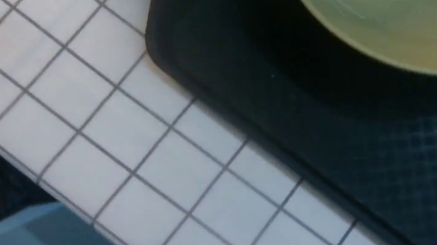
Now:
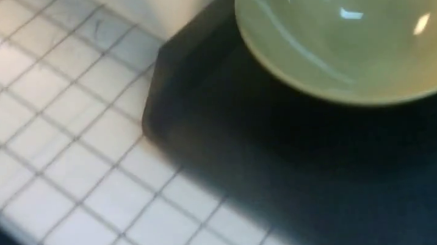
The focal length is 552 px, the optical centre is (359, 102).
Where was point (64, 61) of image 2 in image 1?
out of view
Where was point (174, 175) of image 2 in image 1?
[188, 105]
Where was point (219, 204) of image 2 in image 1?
[242, 146]
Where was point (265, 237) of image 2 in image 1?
[296, 186]
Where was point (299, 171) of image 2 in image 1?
[334, 113]
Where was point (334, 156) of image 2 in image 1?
[374, 97]
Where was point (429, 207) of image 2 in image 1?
out of view
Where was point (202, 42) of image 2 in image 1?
out of view
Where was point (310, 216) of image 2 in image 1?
[345, 169]
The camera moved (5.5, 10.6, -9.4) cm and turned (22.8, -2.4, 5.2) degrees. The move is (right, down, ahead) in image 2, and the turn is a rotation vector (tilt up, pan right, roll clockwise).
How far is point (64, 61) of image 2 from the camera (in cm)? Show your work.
Same point in image 1: out of view, so can't triangulate
Estimated depth ≈ 53.2 cm
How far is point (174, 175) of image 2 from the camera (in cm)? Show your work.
Same point in image 1: (188, 105)
Lens distortion: small
Corrected for the turn = (188, 105) rotated by (-22.8, 2.4, -5.2) degrees = (210, 352)
Disparity in y = 352 − 175 = 177 px
Pixels from centre = 352 − 102 = 250 px
Depth = (focal length × move down − pixels from centre × move ahead) ÷ disparity = (552 × 10.6 − 250 × (-9.4)) ÷ 177 = (5851.2 − (-2350)) ÷ 177 = 8201.2 ÷ 177 = 46.3 cm
